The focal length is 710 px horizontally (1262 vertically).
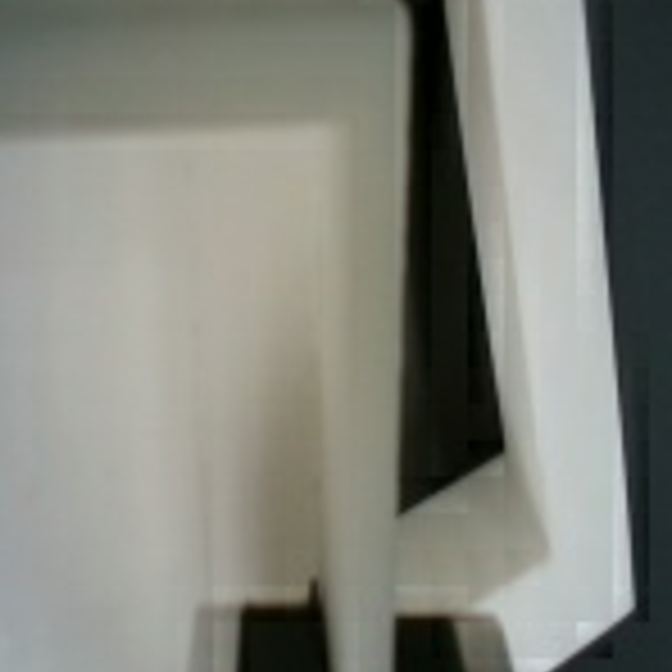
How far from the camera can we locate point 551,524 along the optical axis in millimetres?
184

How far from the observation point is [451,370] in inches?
7.88

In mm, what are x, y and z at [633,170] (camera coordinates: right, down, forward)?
(79, -25, 196)

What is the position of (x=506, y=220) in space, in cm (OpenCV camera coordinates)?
(3.8, -1.5, 16.4)

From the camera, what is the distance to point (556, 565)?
0.187 m

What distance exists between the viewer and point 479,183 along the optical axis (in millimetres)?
187

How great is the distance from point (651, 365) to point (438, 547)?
0.069 meters

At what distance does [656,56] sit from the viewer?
7.47 inches

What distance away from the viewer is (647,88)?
0.191 m

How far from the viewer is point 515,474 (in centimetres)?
20.3

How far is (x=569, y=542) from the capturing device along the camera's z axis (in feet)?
0.612

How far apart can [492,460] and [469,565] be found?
0.080ft

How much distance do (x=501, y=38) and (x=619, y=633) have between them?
0.427 feet

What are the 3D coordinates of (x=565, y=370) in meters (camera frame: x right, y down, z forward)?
(0.054, 0.004, 0.175)

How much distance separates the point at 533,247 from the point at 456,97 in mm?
31

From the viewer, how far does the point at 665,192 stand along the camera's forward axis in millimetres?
200
